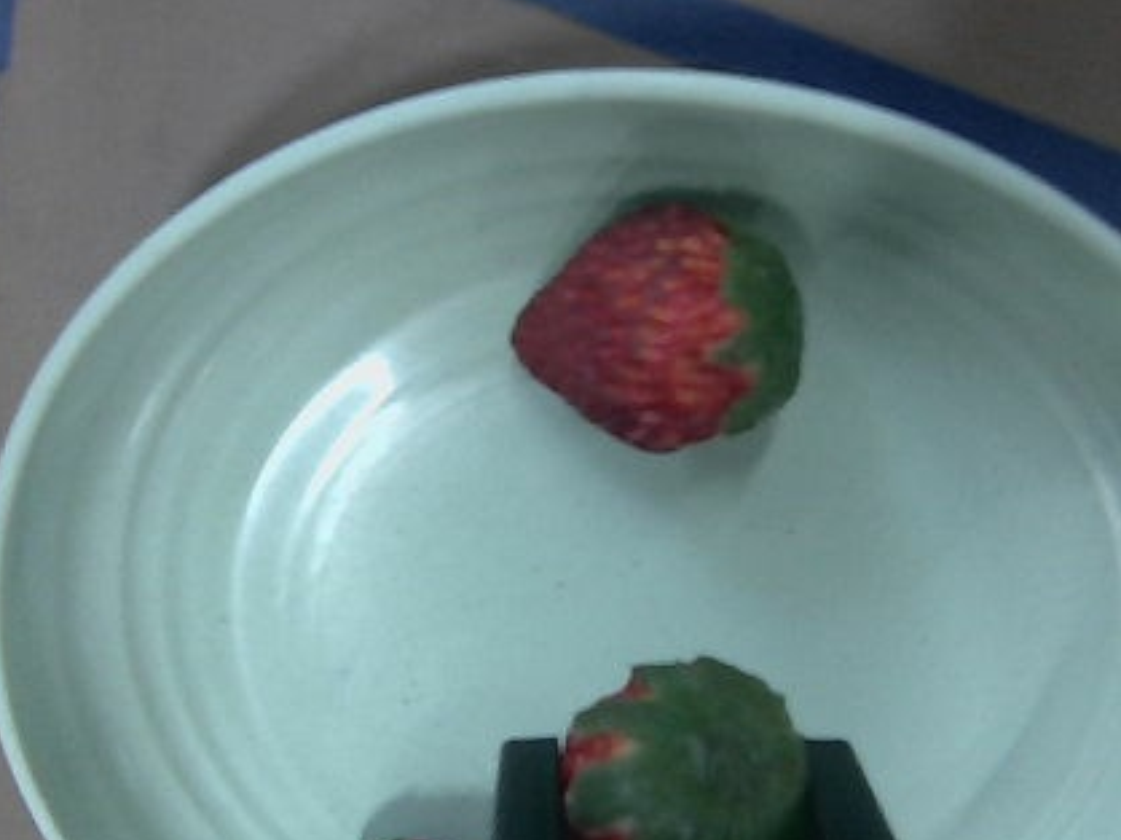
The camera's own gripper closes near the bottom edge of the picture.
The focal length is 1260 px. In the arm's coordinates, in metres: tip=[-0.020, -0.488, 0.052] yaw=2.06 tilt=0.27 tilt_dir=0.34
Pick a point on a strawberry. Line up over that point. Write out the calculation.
Strawberry: pixel (685, 803)
Where the gripper would land: (681, 813)
Offset right in the picture ≈ 0.001 m
Offset up in the picture ≈ 0.020 m
Picture right, in the arm's axes = (cos(yaw), sin(yaw)) = (cos(2.06), sin(2.06)) = (-0.470, 0.883)
Picture up, in the arm's axes = (-sin(yaw), cos(yaw)) = (-0.883, -0.470)
Move = offset right * picture right + offset up * picture up = 0.001 * (-0.470, 0.883) + 0.020 * (-0.883, -0.470) = (-0.018, -0.009) m
New position = tip + move = (-0.020, -0.488) + (-0.018, -0.009) = (-0.038, -0.497) m
Distance to move = sqrt((-0.018)^2 + (-0.009)^2) = 0.02012 m
Lined up to begin with (within 0.02 m)? 0.02012 >= 0.02, so no
